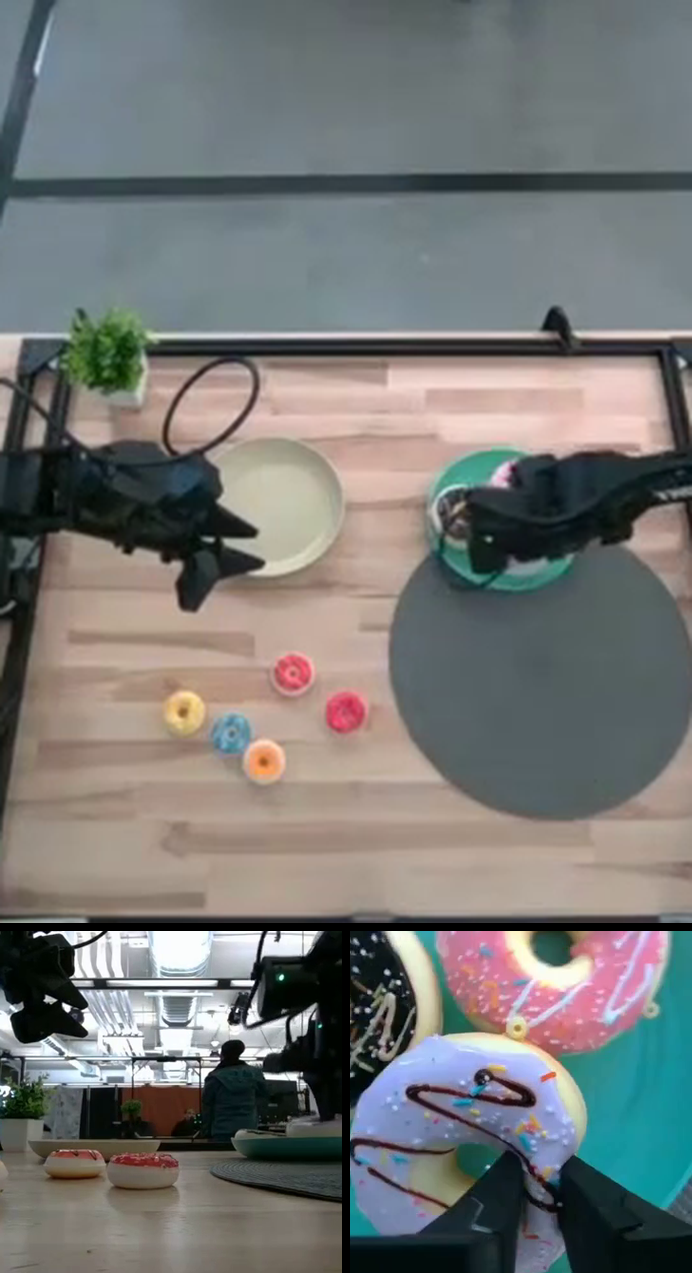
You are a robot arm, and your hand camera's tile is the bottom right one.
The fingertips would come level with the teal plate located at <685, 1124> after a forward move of 3.4 cm.
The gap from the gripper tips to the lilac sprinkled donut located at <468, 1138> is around 2.8 cm.
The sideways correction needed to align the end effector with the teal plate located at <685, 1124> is 6.5 cm right.
